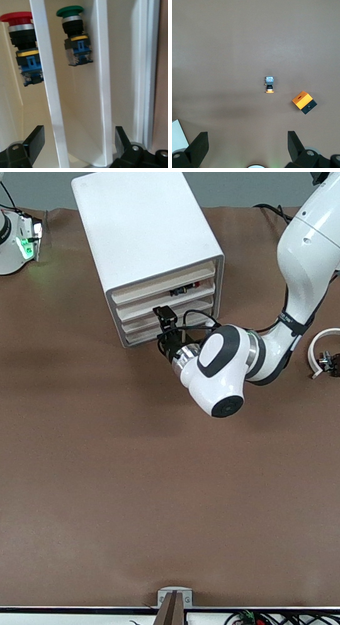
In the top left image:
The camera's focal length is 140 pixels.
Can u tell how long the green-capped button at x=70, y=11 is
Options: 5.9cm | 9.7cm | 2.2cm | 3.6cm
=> 3.6cm
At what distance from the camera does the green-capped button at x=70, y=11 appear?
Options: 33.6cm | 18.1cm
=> 18.1cm
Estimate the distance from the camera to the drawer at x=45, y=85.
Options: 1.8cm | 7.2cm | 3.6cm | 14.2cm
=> 14.2cm
